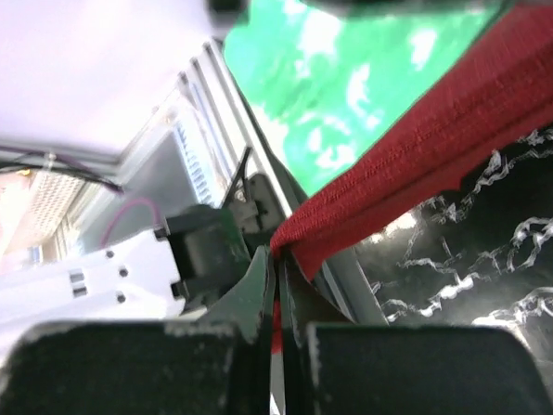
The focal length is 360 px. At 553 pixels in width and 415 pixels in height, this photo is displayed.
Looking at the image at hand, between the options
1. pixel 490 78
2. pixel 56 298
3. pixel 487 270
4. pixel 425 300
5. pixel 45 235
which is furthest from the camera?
pixel 45 235

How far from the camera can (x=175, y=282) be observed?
0.267 meters

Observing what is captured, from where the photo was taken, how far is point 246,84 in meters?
0.400

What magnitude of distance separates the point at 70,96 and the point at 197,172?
0.198 metres

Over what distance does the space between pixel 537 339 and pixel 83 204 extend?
2.388ft

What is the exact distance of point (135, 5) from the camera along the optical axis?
1.378 feet

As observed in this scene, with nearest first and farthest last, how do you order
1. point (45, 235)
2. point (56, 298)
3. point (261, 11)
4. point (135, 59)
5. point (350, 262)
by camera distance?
point (56, 298) → point (350, 262) → point (261, 11) → point (135, 59) → point (45, 235)

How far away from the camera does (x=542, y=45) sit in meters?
0.135

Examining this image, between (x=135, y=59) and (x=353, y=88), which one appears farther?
(x=135, y=59)

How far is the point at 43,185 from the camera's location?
2.262 ft

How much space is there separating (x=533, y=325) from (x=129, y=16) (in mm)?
509

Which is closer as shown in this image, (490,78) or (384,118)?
(490,78)

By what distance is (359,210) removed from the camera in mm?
160

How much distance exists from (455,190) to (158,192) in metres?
0.421

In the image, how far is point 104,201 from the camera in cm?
65.9

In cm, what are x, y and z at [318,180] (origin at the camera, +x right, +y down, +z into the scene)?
(3.8, -2.4, 32.7)

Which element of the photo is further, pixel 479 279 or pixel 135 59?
pixel 135 59

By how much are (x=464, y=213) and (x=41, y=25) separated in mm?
472

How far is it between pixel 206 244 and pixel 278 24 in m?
0.241

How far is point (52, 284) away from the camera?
0.788 feet

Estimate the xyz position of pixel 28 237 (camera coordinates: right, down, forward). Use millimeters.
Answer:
(-550, 66, 804)

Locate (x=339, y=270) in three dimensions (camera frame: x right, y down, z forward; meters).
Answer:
(0.063, 0.063, 0.365)

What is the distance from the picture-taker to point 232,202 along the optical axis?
0.441 m
